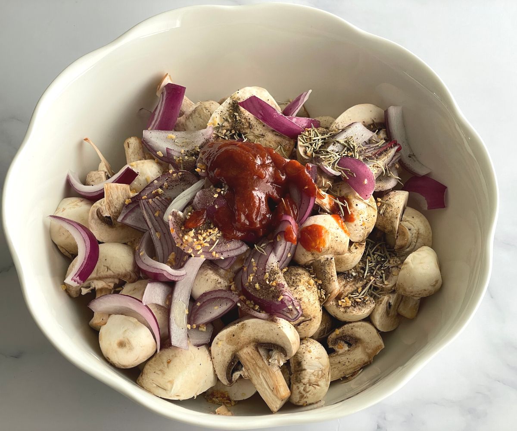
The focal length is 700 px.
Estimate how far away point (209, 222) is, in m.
0.36
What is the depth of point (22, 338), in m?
0.42
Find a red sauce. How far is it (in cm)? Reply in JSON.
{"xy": [253, 186], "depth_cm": 34.8}
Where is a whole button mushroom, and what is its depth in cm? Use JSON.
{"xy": [251, 356], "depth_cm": 35.6}
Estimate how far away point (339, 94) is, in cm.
43.0
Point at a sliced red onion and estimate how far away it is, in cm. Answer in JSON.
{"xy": [182, 304], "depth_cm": 35.5}
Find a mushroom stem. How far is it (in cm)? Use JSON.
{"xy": [264, 377], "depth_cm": 35.4}
